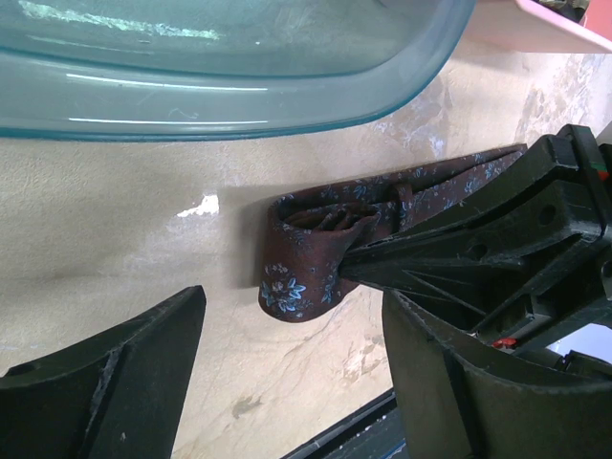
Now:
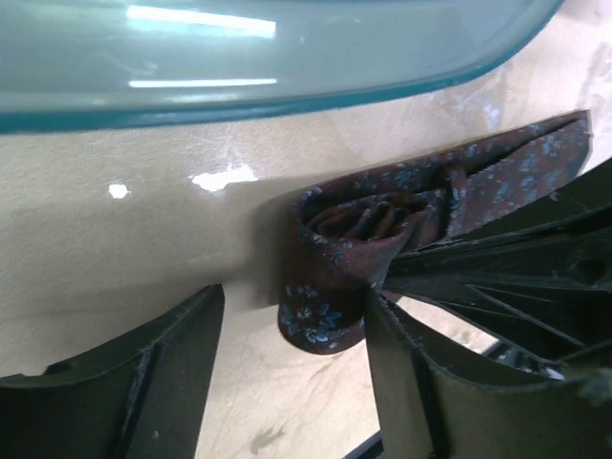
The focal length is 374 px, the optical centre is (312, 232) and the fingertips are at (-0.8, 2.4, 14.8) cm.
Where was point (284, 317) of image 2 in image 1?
[263, 292]
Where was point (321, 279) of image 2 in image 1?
[289, 258]
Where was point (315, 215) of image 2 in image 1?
[288, 216]
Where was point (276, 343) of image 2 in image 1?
[257, 320]
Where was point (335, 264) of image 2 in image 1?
[299, 246]
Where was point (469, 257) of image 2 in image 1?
[404, 248]
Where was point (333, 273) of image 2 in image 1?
[297, 254]
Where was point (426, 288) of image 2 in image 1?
[374, 274]
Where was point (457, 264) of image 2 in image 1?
[395, 254]
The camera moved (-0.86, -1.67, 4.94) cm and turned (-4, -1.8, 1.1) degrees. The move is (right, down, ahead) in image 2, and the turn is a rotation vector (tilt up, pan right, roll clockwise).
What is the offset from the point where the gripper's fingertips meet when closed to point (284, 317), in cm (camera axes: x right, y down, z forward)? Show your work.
Match in image 1: (263, 292)
Lens distortion: small
With the camera's turn undone = (263, 292) rotated by (4, 1.8, -1.1) degrees = (276, 266)
Disparity in y = 266 − 317 = -51 px
Pixels from centre = 266 − 232 = 34 px
Depth = (focal length × move down − pixels from centre × move ahead) ÷ disparity = (374 × (-1.67) − 34 × 4.94) ÷ (-51) = (-624.58 − 167.96) ÷ (-51) = -792.54 ÷ (-51) = 15.5 cm
Right of the camera = (x − centre x) × depth ÷ focal length = (284 − 312) × 15.5 ÷ 374 = -1.2 cm
Down from the camera = (y − centre y) × depth ÷ focal length = (317 − 232) × 15.5 ÷ 374 = 3.5 cm
Offset = (right, down, depth) − fingertips = (-1.2, 3.5, 15.5) − (-0.8, 2.4, 14.8) = (-0.4, 1.1, 0.7) cm
If I closed now, would that point be between the fingertips? maybe
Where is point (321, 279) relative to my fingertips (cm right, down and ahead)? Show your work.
Match in image 1: (289, 258)
Lens distortion: small
With the camera's turn undone = (289, 258) rotated by (4, 1.8, -1.1) degrees = (301, 232)
Disparity in y = 232 − 279 = -47 px
Pixels from centre = 232 − 232 = 0 px
Depth = (focal length × move down − pixels from centre × move ahead) ÷ disparity = (374 × (-1.67) − 0 × 4.94) ÷ (-47) = (-624.58 − 0) ÷ (-47) = -624.58 ÷ (-47) = 13.3 cm
Right of the camera = (x − centre x) × depth ÷ focal length = (321 − 312) × 13.3 ÷ 374 = 0.3 cm
Down from the camera = (y − centre y) × depth ÷ focal length = (279 − 232) × 13.3 ÷ 374 = 1.7 cm
Offset = (right, down, depth) − fingertips = (0.3, 1.7, 13.3) − (-0.8, 2.4, 14.8) = (1.1, -0.7, -1.5) cm
If I closed now, would that point be between the fingertips? maybe
